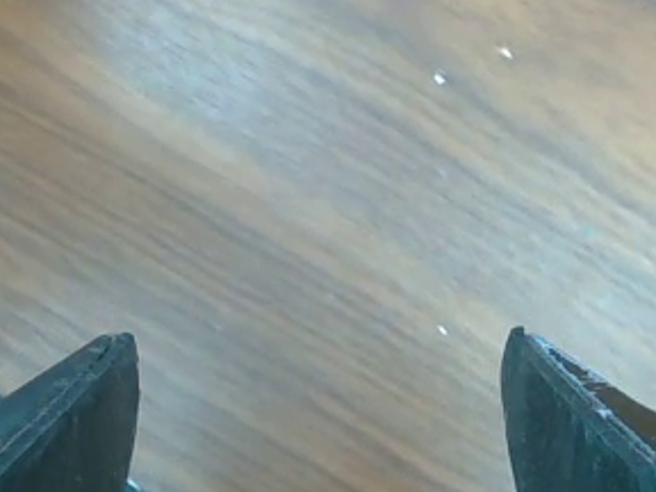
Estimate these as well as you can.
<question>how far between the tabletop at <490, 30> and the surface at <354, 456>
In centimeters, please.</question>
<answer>I'd say 13.9 cm.</answer>
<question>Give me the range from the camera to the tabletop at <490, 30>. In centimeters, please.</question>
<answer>Approximately 28.4 cm.</answer>
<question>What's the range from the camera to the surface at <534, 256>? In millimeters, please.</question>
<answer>The camera is 273 mm from the surface at <534, 256>.</answer>
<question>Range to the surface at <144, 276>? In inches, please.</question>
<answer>Roughly 10.9 in.</answer>
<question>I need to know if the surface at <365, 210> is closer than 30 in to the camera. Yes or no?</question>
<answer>Yes.</answer>
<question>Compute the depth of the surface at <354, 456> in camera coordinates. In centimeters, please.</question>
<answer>Roughly 26.6 cm.</answer>
